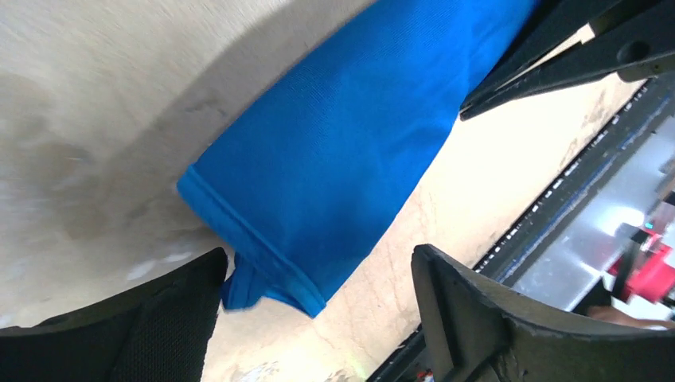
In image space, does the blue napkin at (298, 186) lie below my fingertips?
no
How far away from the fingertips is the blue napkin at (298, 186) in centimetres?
3.3 cm
